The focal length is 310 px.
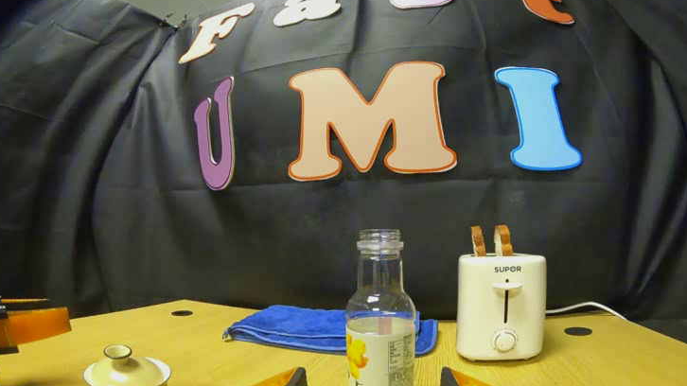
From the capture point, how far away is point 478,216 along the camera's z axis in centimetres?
55.2

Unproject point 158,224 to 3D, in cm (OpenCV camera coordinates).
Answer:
(-56.6, 8.0, 79.0)

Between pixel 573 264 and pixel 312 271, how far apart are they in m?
0.57

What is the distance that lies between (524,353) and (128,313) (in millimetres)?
824

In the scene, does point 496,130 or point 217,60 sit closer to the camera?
point 496,130

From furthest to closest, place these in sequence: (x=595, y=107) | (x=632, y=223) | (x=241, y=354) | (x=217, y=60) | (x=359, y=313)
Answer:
(x=217, y=60), (x=595, y=107), (x=632, y=223), (x=241, y=354), (x=359, y=313)

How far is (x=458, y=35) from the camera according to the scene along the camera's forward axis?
2.057 ft

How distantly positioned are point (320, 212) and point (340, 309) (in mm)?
245

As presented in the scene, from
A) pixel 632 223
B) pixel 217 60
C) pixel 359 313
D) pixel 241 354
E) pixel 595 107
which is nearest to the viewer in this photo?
pixel 359 313

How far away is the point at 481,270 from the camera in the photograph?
0.33 metres

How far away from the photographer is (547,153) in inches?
20.58

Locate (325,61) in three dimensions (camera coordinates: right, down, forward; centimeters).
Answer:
(-5.7, -39.2, 71.6)

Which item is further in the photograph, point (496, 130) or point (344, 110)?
point (344, 110)

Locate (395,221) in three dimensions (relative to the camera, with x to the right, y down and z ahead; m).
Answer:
(0.104, 0.065, 0.601)

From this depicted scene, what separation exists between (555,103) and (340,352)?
28.06 inches

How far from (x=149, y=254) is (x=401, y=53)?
3.118 feet

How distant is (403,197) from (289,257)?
29.6cm

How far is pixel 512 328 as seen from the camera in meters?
0.29

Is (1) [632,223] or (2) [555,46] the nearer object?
(1) [632,223]

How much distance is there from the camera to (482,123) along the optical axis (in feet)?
1.89

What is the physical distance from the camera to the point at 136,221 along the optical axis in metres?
0.81

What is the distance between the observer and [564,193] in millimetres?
500

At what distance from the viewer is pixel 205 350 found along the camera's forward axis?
37.5cm
